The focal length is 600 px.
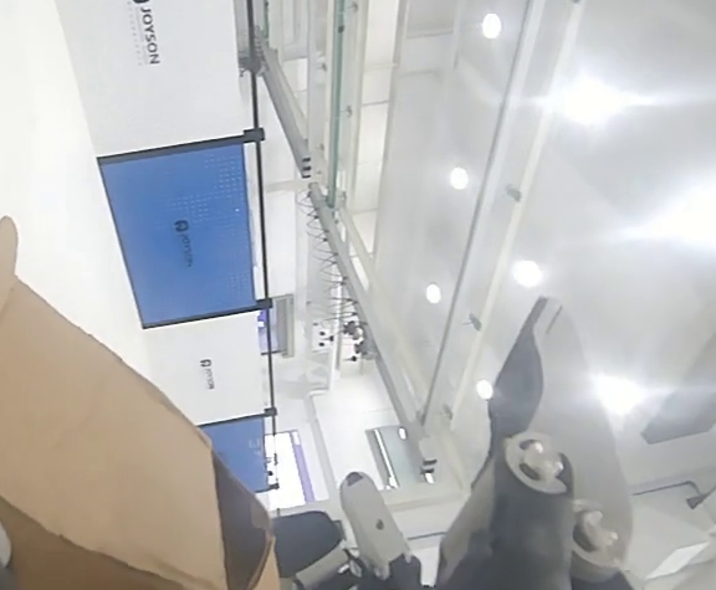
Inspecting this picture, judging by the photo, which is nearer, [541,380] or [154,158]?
[541,380]

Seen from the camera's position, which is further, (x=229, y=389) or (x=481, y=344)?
(x=481, y=344)

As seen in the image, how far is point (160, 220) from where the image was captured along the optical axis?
341.9 cm

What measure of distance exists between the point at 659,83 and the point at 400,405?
391.9cm

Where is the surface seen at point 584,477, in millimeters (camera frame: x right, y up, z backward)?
(33, -27, -98)

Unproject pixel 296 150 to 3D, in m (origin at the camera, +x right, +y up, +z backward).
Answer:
(-0.662, 1.591, -6.567)

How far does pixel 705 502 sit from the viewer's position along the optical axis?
590.2 centimetres

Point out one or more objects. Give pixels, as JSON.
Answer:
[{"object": "carton", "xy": [71, 421]}]

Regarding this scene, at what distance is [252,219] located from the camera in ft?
11.841

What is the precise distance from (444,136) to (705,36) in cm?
214.9

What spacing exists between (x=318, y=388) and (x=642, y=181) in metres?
3.752

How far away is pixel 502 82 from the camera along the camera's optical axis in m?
5.093

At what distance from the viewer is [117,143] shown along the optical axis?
3.028 meters

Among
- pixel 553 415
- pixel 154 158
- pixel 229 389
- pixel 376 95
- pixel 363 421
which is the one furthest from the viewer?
pixel 363 421

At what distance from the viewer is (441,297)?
21.822 feet

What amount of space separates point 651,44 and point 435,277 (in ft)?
9.638

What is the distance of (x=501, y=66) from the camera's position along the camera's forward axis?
5.037m

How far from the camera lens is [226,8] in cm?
270.2
